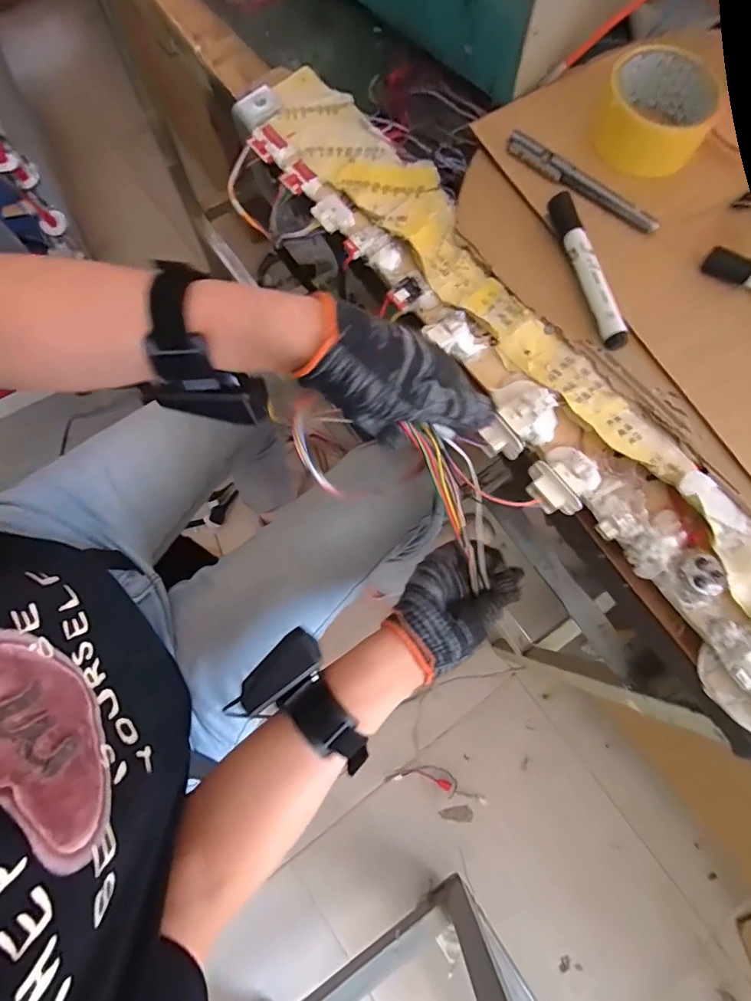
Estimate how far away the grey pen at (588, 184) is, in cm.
38.6
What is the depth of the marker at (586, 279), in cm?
36.7
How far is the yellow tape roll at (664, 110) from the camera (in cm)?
39.0
